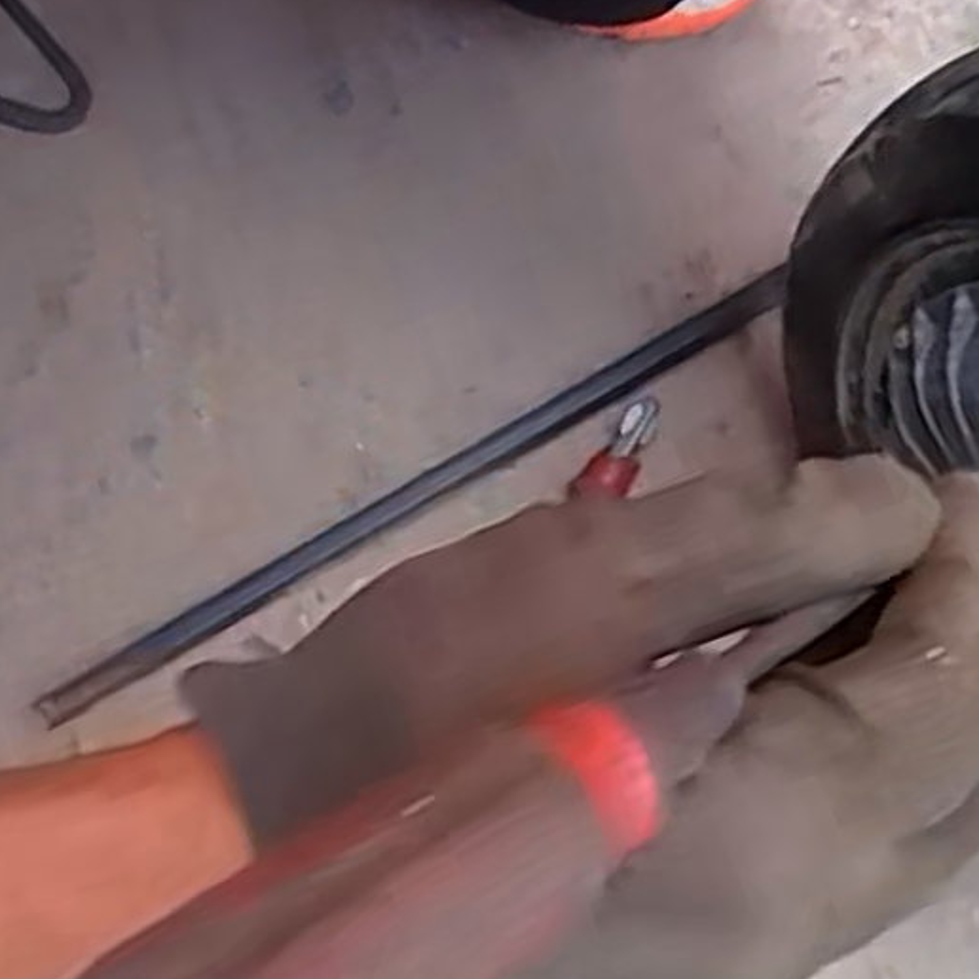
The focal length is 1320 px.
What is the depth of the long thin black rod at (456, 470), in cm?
59.6
